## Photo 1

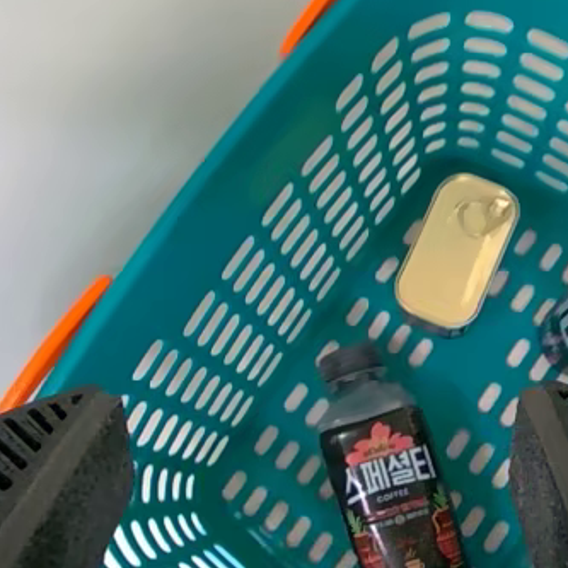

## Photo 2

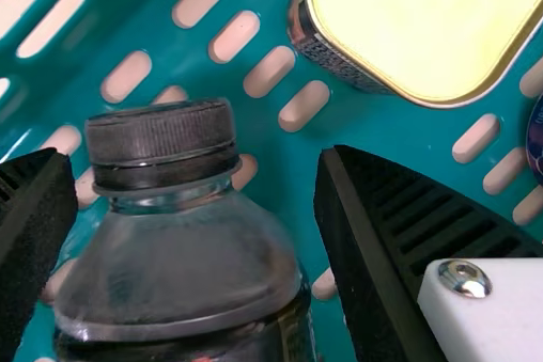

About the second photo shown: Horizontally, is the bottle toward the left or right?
left
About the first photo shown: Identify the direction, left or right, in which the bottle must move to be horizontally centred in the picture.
left
